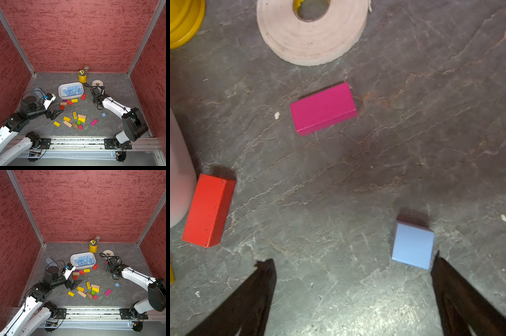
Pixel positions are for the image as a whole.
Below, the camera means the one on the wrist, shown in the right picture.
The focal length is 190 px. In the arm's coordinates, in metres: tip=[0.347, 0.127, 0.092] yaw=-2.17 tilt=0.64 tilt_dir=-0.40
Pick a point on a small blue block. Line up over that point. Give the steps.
Small blue block: pixel (412, 245)
Going straight down, the gripper lands at: (365, 238)
Gap right in the image: about 0.040 m
Gap up in the image: about -0.002 m
Image right, in the arm's axes = (cos(yaw), sin(yaw)) = (cos(-2.17), sin(-2.17)) = (-0.564, -0.826)
Image up, in the arm's axes = (-sin(yaw), cos(yaw)) = (0.826, -0.564)
Move = gap right * image right + gap up * image up = 0.040 * (-0.564, -0.826) + (-0.002) * (0.826, -0.564) = (-0.024, -0.032) m
New position = tip + move = (0.347, 0.127) + (-0.024, -0.032) = (0.323, 0.095) m
Length of the move = sqrt((-0.024)^2 + (-0.032)^2) = 0.040 m
Lined up before moving (within 0.02 m)? 0.040 >= 0.02, so no
